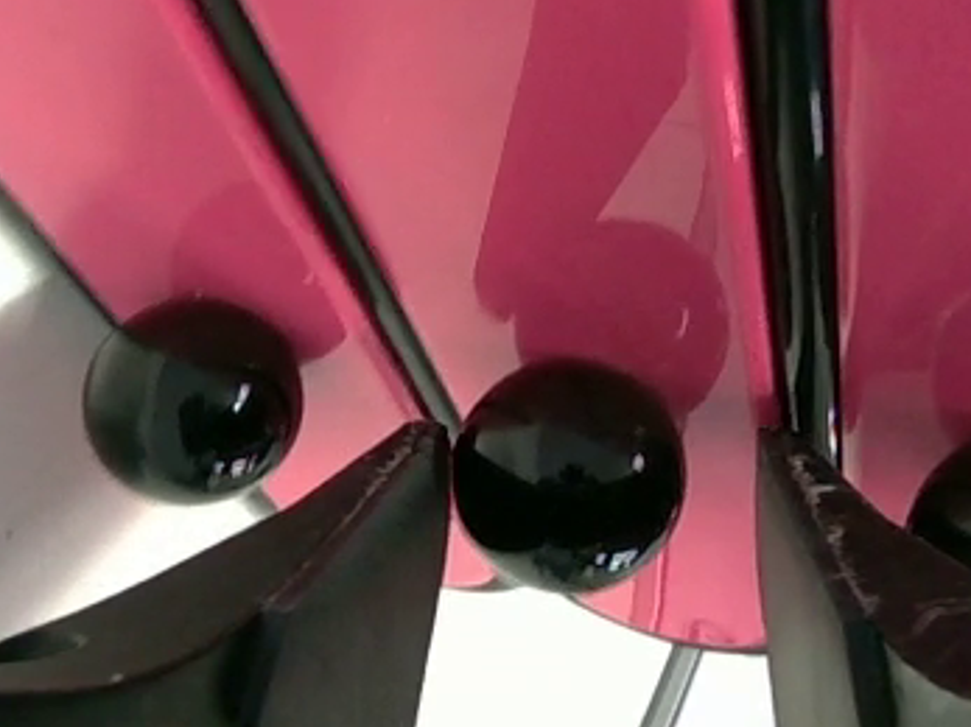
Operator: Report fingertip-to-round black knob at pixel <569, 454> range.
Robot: 0.02m
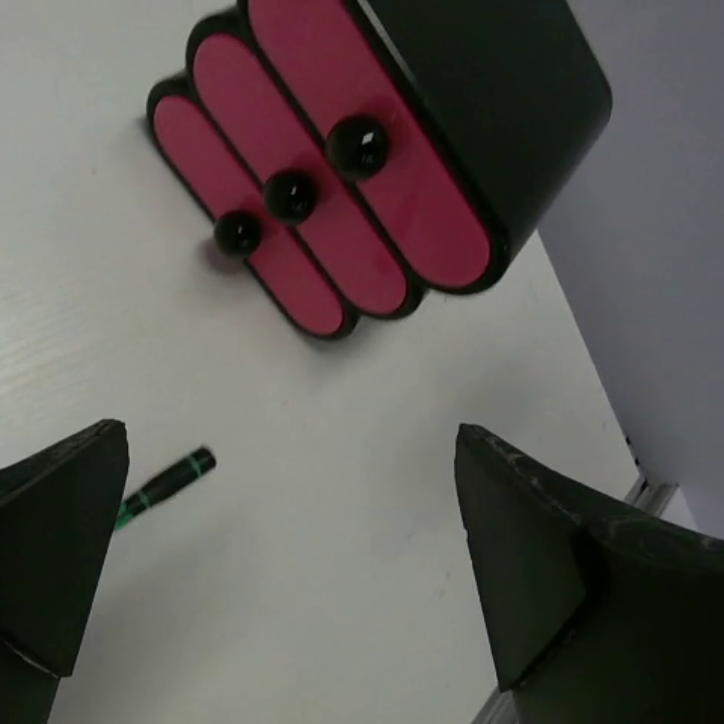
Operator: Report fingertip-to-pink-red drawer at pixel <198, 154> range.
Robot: 0.27m
